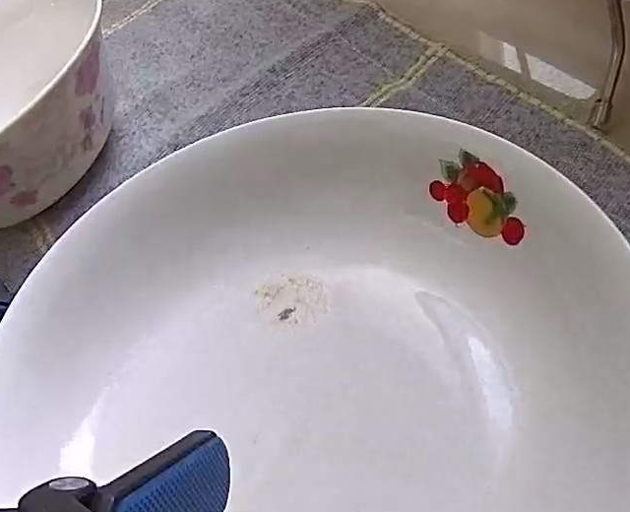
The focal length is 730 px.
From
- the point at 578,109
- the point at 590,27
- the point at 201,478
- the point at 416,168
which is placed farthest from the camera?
the point at 590,27

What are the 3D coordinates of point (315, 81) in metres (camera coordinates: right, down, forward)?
(-0.001, -0.066, 0.276)

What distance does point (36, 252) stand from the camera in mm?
260

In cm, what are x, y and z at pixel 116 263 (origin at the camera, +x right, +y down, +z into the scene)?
(-6.0, 0.2, 21.6)

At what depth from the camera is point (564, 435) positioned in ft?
0.514

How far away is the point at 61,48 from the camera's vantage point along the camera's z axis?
287mm

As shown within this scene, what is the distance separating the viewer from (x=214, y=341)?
8.26 inches

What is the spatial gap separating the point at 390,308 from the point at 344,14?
0.497 ft

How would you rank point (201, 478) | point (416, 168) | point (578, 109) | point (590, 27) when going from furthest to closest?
point (590, 27) > point (578, 109) > point (416, 168) > point (201, 478)

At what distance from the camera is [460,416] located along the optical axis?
0.175 metres

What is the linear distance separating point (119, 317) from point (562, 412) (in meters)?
0.129

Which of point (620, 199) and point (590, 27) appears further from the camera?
point (590, 27)

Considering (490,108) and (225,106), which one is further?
(225,106)

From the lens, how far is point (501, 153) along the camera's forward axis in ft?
0.615

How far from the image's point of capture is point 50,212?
27.0 cm

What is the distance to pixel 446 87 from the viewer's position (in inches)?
10.02

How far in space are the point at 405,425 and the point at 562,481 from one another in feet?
0.144

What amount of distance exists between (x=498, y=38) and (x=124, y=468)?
0.650 ft

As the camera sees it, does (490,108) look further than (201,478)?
Yes

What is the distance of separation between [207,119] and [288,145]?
0.225 ft

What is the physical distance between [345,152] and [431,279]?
0.149 feet

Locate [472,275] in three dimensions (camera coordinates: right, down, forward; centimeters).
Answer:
(4.2, 0.5, 19.3)

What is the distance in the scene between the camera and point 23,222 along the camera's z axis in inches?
10.72
